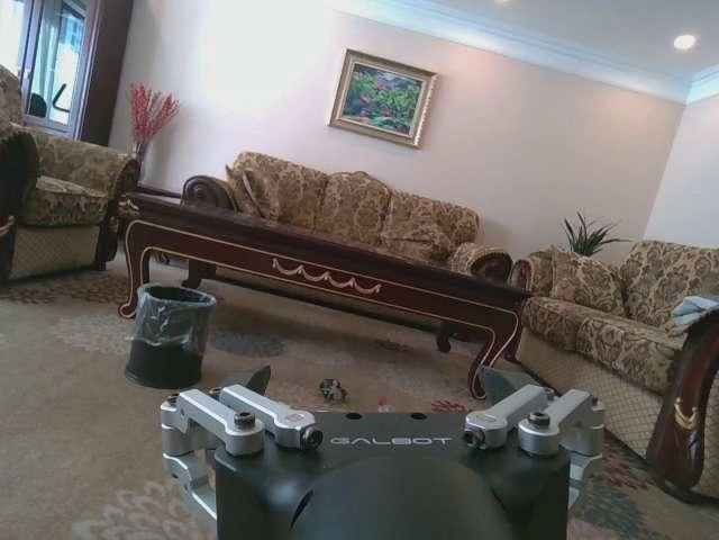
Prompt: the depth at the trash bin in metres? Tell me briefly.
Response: About 1.25m from the camera.

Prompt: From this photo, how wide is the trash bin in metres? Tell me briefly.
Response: Roughly 0.19m.

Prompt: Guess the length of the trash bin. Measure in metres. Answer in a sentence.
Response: My estimate is 0.33m.

